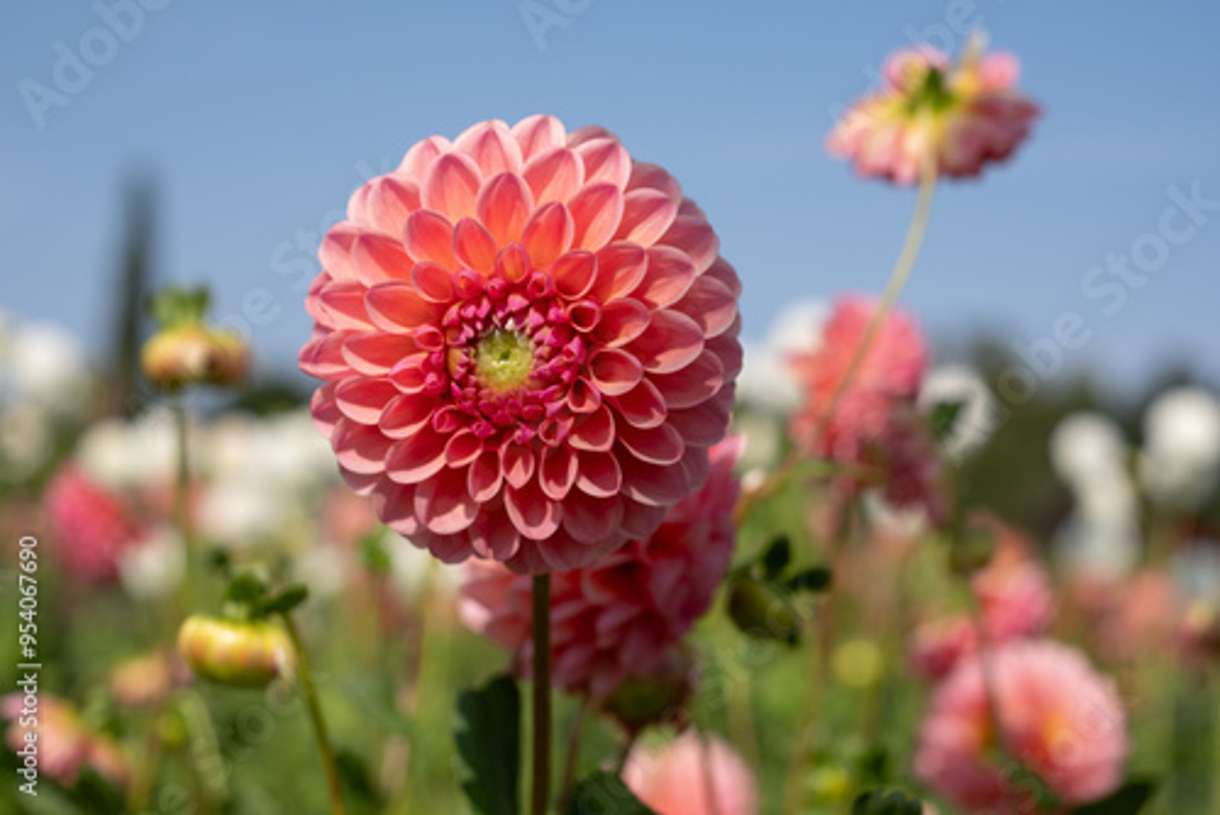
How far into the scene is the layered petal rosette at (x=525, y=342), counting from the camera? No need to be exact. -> around 38 centimetres
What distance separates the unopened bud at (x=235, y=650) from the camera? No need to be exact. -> around 45 centimetres
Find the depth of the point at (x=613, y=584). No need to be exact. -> around 44 centimetres
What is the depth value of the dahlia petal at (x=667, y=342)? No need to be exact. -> around 38 centimetres
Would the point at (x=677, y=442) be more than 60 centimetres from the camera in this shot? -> no
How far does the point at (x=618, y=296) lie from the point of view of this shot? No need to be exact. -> around 38 centimetres
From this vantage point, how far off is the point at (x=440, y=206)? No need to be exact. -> around 38 centimetres
